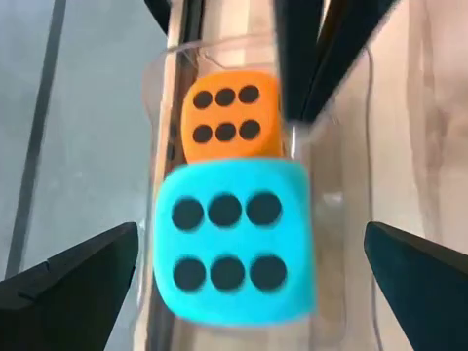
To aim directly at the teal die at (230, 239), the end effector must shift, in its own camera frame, down.
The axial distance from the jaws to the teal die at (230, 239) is 1.3 inches.
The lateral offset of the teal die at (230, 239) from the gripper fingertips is 0.3 inches to the left.
